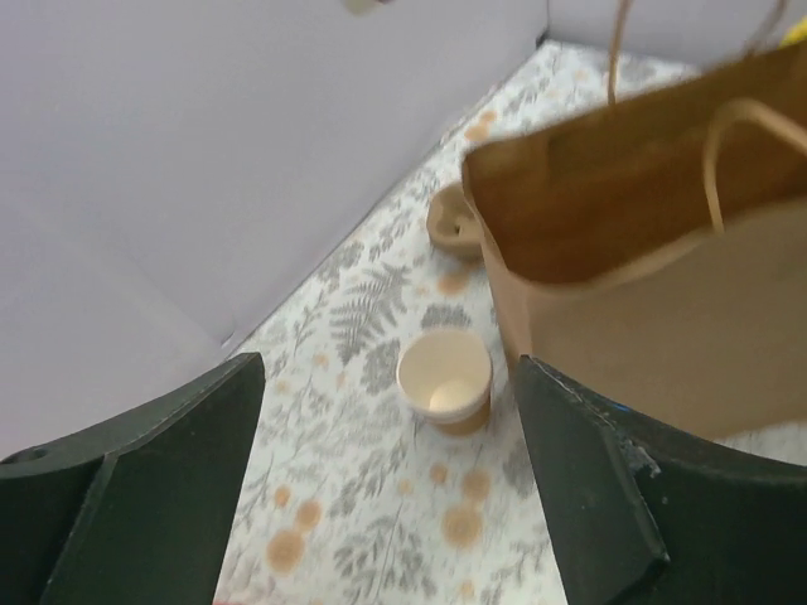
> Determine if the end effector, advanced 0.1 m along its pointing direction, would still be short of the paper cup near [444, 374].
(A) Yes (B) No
A
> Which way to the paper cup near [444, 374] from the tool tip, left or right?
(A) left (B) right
B
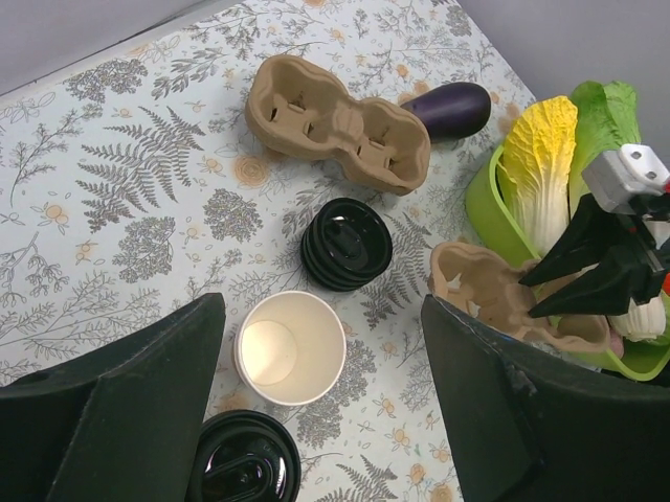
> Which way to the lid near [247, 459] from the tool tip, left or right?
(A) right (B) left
B
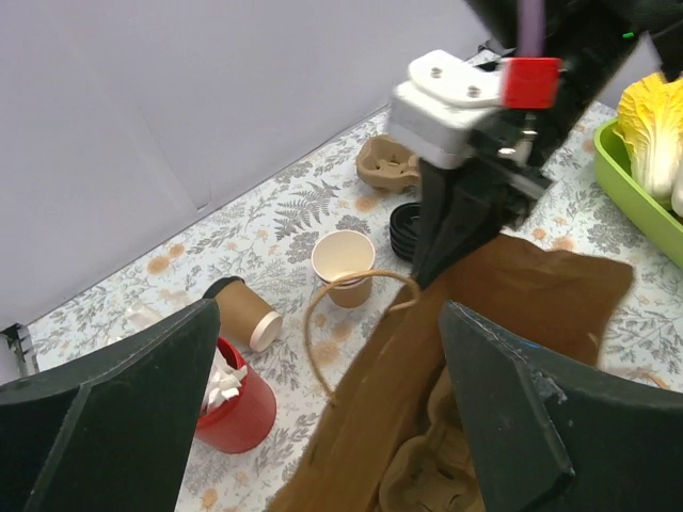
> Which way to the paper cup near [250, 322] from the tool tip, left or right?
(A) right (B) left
B
